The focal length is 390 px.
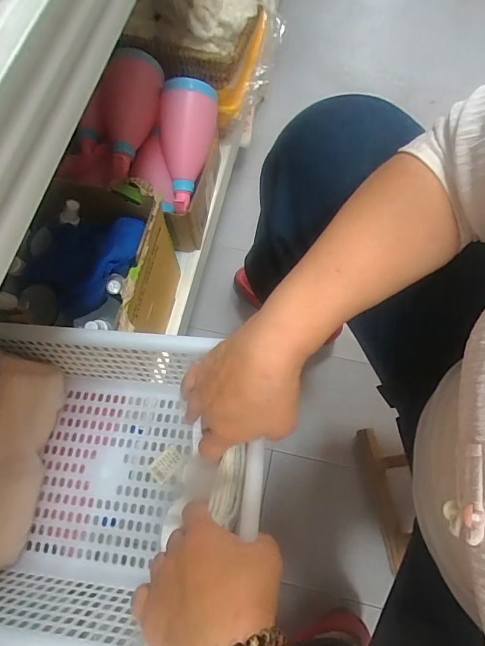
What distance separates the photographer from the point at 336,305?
0.962ft

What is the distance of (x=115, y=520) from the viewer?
0.407 metres

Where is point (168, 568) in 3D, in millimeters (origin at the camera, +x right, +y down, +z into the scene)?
(-53, 178, 287)

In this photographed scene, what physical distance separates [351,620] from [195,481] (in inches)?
15.56

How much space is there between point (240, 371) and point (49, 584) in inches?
11.14

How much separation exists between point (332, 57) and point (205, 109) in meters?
0.885

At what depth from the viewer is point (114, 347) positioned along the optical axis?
389 mm

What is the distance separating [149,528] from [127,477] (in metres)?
0.056

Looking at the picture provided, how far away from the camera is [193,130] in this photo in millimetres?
586

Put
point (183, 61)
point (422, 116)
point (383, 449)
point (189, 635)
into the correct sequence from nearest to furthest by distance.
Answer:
point (189, 635), point (183, 61), point (383, 449), point (422, 116)

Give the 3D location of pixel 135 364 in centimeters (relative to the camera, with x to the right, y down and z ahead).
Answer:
(-11.2, 4.4, 41.5)

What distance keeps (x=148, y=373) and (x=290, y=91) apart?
92.4 centimetres

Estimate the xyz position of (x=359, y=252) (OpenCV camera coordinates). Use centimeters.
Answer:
(8.6, -5.2, 28.7)

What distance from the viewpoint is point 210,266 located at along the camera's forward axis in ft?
2.835

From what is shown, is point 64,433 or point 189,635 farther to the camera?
point 64,433

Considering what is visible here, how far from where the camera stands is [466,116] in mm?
264

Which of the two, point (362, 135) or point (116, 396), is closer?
point (362, 135)

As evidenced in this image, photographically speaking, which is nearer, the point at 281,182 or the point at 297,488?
the point at 281,182

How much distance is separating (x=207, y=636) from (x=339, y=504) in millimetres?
528

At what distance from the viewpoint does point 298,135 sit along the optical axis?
1.194 feet

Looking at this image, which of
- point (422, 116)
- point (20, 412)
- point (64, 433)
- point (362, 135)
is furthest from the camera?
point (422, 116)

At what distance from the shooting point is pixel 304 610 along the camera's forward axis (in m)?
0.627

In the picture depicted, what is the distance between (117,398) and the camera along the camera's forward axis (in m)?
0.455
